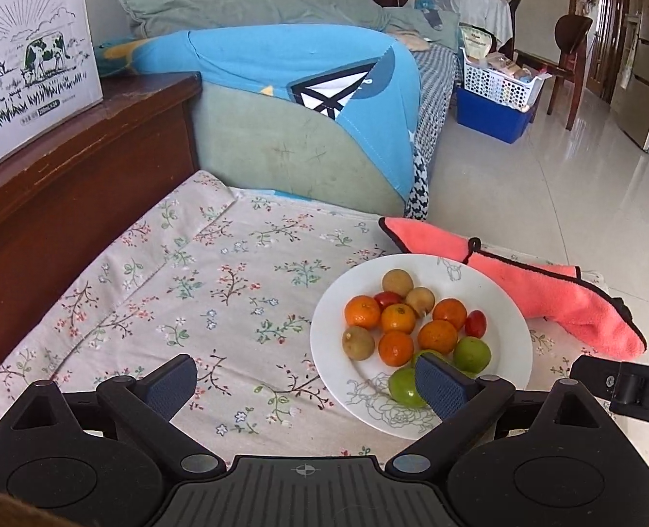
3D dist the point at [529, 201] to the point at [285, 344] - 1.175 metres
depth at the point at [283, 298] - 0.360 metres
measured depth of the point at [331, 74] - 0.385 metres
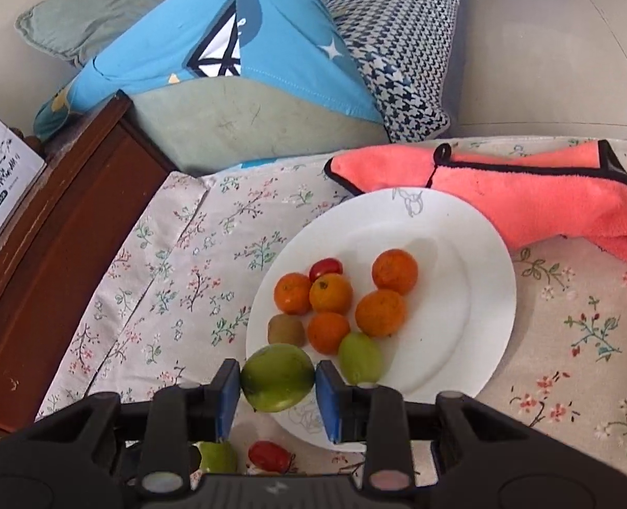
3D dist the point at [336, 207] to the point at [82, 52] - 0.633 metres
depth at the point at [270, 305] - 0.312 metres
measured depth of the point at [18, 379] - 0.340 metres
